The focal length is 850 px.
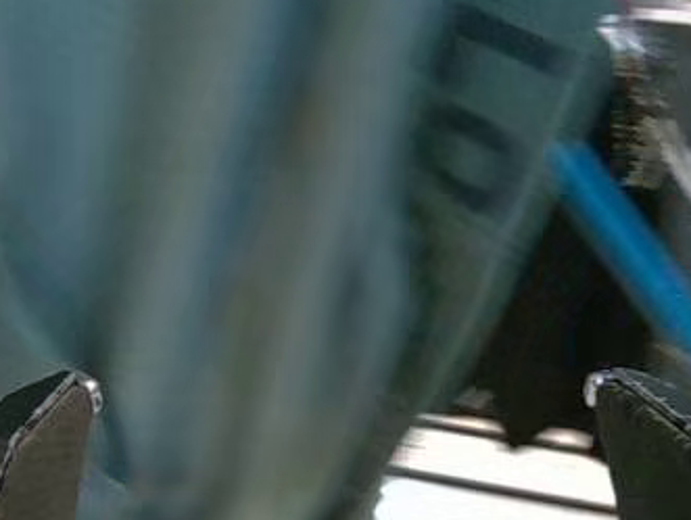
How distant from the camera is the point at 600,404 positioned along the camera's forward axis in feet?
0.357

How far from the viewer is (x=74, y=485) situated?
3.79 inches

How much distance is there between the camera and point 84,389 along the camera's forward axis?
0.099m

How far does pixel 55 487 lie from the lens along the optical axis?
89 millimetres

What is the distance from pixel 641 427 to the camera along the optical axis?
0.098 meters
